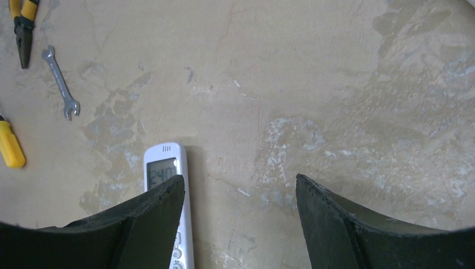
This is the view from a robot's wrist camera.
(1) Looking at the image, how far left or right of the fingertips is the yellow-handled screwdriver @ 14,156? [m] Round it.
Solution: left 0.30 m
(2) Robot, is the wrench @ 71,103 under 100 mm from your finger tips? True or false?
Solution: false
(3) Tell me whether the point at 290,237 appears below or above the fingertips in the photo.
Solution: below
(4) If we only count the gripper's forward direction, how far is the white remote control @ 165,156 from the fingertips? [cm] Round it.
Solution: 5 cm
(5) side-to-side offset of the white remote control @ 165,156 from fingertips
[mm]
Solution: left 67 mm
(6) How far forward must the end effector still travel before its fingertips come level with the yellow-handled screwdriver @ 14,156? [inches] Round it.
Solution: 5 in
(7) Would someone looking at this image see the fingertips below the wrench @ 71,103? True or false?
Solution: true
